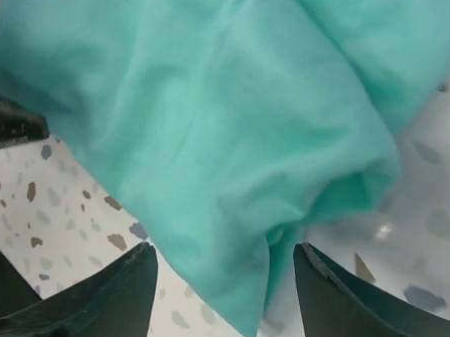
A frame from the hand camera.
Q1. Gripper aimed at the teal fabric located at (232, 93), within 1 inch? Yes or no?
A1. Yes

Q2. Determine if the end effector, advanced 2 inches along its pointing direction, would still be short of the teal fabric. Yes or no?
A2. Yes

